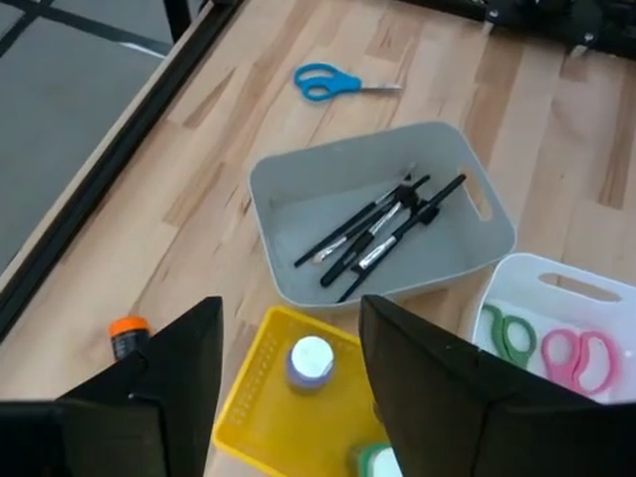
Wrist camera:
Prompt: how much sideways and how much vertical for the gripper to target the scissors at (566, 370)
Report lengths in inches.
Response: right by 9.7 inches, down by 6.5 inches

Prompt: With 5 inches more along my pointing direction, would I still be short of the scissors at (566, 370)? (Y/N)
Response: Y

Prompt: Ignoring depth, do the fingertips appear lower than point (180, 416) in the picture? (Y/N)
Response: N

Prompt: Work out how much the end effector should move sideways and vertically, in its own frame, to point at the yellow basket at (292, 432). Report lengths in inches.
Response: right by 0.7 inches, down by 8.4 inches

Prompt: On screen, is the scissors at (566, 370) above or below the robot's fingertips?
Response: below

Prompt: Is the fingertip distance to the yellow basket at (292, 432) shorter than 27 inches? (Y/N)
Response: Y

